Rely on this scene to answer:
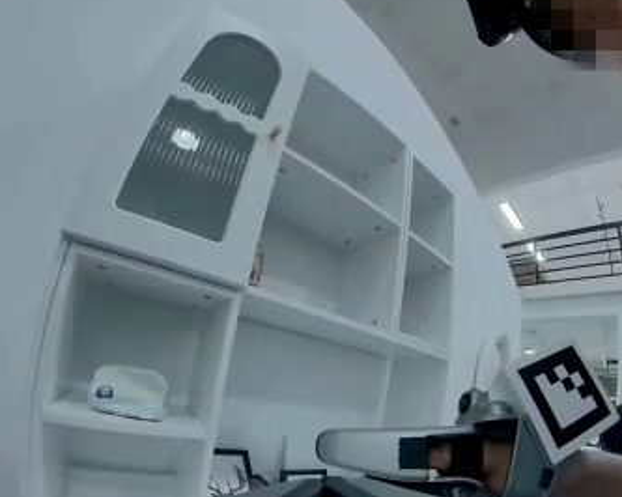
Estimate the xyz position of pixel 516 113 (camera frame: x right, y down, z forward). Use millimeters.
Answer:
(3199, -2375, 4004)

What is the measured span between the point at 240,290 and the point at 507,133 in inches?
219.79

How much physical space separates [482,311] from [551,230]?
4.426m

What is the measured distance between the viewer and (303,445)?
27.08 inches

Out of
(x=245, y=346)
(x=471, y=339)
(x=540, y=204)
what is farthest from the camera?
(x=540, y=204)

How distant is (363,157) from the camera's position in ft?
3.271

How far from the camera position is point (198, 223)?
46.5 centimetres

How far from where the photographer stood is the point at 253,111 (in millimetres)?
593

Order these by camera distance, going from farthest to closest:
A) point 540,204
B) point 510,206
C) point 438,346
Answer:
point 510,206
point 540,204
point 438,346

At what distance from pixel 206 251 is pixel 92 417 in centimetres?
31.3

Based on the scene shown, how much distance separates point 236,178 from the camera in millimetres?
529

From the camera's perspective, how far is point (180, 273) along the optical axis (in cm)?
43.4

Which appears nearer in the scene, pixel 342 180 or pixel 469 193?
pixel 342 180

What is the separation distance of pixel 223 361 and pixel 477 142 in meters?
5.688

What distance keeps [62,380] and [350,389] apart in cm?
79.3

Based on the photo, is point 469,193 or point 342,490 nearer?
point 342,490

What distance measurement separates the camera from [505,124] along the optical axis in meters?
4.231

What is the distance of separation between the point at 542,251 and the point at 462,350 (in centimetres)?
415.4

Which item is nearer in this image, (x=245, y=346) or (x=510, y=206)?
(x=245, y=346)

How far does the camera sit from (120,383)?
359mm

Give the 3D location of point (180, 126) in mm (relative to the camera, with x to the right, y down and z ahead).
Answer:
(-231, -230, 496)

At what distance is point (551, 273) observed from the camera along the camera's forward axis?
12.860 ft

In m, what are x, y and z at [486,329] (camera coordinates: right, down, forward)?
(1.080, 0.443, 1.505)
